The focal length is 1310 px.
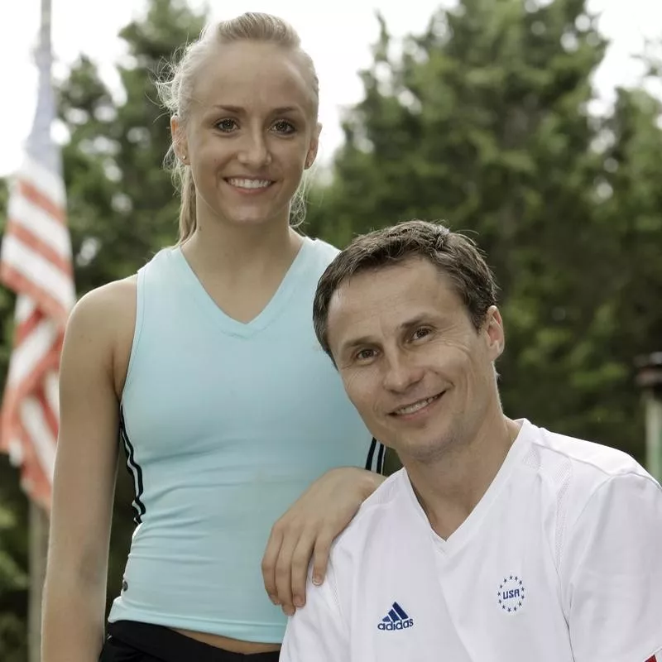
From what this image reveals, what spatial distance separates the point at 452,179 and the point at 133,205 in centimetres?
541

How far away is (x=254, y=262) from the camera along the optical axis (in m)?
2.96

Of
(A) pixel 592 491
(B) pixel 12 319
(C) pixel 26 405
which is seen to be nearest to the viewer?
(A) pixel 592 491

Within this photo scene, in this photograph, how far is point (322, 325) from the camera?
2793 mm

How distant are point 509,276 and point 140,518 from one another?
19760 millimetres

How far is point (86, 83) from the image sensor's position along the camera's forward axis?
22.7 meters

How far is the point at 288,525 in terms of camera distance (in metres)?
2.71

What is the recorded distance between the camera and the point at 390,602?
8.66ft

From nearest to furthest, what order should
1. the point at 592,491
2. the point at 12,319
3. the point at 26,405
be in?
the point at 592,491, the point at 26,405, the point at 12,319

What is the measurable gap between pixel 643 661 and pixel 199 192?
135cm

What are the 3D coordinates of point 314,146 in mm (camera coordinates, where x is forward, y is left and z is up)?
(3008, 37, 422)

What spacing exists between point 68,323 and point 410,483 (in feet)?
2.73

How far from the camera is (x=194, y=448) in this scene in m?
2.80

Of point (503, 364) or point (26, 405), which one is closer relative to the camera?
point (26, 405)

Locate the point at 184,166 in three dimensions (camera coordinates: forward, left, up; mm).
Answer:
(3174, 355, 397)

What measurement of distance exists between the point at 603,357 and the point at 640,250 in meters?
2.15

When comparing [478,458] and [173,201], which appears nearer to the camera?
[478,458]

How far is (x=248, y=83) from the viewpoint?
280cm

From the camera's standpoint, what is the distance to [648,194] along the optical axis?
71.1ft

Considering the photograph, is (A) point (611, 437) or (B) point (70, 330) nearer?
(B) point (70, 330)

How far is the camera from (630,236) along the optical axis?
22516 mm

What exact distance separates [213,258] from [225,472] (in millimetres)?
504

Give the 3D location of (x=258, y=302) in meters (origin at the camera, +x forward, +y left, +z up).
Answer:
(2.92, 0.16, 0.06)
